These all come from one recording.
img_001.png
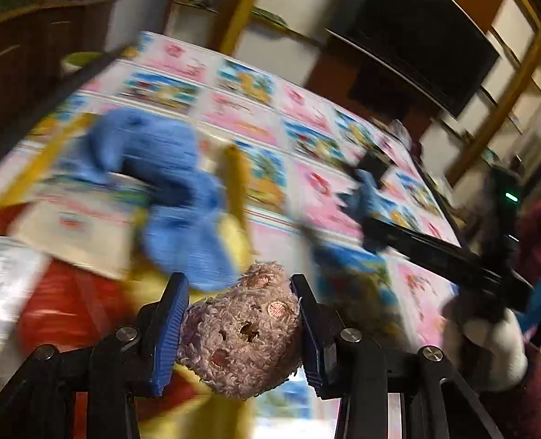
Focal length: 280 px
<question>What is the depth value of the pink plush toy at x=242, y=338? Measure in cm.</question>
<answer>9.1 centimeters</answer>
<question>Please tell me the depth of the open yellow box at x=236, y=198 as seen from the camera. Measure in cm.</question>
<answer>24.7 centimeters</answer>
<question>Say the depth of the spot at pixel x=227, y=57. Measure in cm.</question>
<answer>56.4 centimeters</answer>
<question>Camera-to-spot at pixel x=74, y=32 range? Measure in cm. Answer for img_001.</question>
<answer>89.9 centimeters</answer>
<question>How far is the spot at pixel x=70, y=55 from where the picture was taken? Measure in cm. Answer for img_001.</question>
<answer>90.4 centimeters</answer>
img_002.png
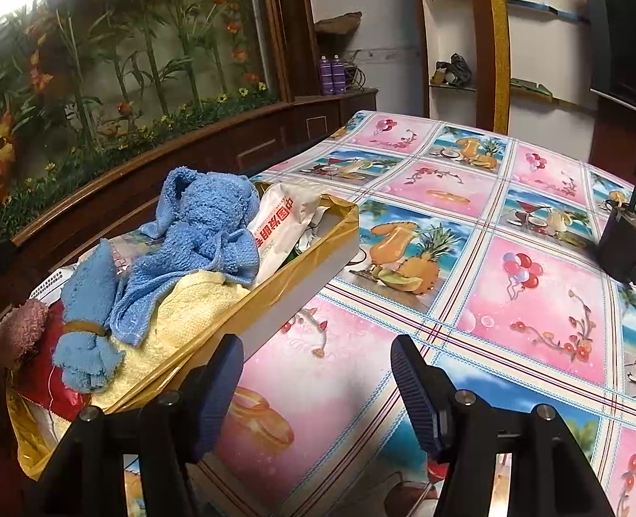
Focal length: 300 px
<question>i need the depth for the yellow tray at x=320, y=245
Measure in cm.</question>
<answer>19.3 centimeters</answer>
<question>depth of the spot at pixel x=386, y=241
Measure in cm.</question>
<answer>26.0 centimeters</answer>
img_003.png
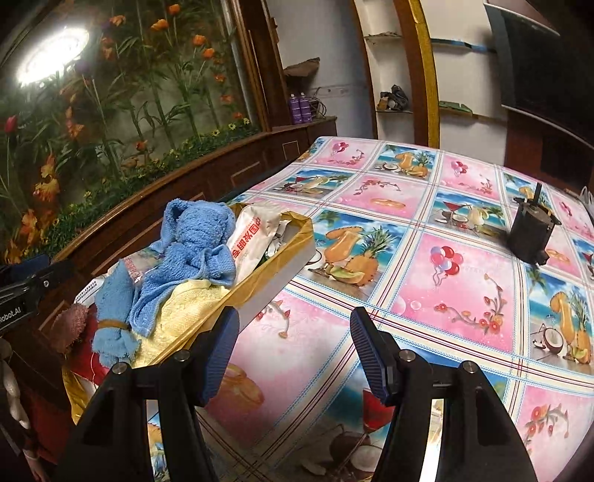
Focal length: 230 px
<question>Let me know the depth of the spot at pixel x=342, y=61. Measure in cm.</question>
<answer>118.6 centimeters</answer>
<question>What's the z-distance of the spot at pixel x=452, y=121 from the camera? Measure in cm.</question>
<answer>99.7 centimeters</answer>
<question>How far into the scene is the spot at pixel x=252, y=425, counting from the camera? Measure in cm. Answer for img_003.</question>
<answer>12.1 centimeters</answer>
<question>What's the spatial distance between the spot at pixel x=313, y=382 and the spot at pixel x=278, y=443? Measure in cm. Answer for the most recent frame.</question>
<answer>5.1 centimeters</answer>
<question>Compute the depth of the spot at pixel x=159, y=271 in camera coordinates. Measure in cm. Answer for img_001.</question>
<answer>15.3 centimeters</answer>
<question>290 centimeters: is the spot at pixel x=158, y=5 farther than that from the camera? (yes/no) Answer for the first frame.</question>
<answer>no</answer>
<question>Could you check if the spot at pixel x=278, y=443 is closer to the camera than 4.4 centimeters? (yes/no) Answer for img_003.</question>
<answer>no</answer>
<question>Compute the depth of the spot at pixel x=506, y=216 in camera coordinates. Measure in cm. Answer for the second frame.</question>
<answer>27.1 centimeters</answer>
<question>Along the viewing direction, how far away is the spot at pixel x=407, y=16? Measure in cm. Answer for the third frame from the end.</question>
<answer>119.5 centimeters</answer>
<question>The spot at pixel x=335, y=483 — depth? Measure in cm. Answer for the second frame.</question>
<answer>11.0 centimeters</answer>
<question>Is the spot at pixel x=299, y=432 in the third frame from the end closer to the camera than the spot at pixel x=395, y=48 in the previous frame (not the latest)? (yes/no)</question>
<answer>yes</answer>
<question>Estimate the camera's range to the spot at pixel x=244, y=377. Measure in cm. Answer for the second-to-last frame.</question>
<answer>16.5 centimeters</answer>
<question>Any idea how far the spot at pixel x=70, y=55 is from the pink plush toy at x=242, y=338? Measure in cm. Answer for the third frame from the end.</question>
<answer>144.7 centimeters</answer>
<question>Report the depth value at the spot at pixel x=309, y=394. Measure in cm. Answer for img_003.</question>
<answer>13.5 centimeters</answer>
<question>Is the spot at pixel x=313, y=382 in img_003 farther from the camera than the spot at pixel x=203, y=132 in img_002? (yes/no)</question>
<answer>no</answer>
